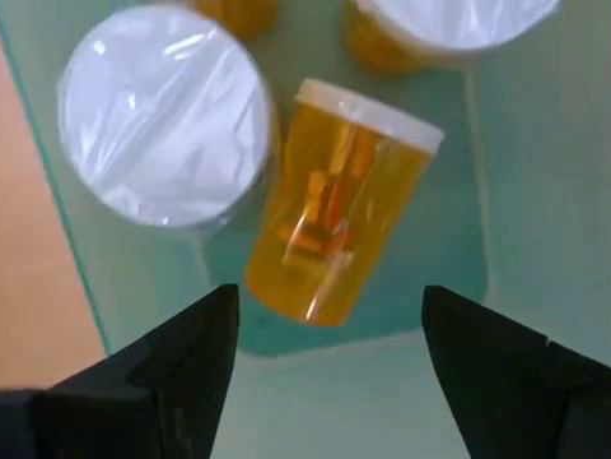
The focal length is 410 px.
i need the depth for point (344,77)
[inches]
I'd say 5.9 in.
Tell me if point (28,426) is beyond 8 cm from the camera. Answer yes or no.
No.
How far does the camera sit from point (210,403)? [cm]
Its depth is about 8.0 cm.
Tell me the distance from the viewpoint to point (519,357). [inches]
Estimated at 2.6 in.
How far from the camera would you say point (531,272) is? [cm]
Looks like 16.2 cm.
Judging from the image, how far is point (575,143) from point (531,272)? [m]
About 0.051 m apart.
